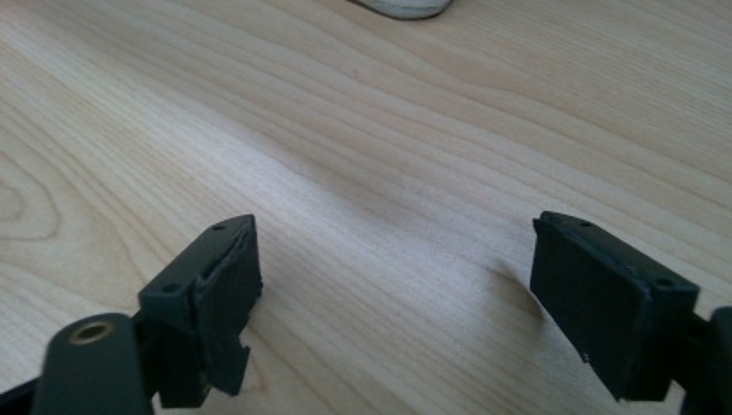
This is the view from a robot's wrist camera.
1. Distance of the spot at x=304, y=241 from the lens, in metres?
0.111 m
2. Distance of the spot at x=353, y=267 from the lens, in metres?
0.108 m
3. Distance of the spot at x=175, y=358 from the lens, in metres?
0.061 m
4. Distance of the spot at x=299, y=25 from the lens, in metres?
0.153 m
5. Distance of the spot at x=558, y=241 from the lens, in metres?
0.080 m
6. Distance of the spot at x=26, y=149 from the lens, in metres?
0.123 m
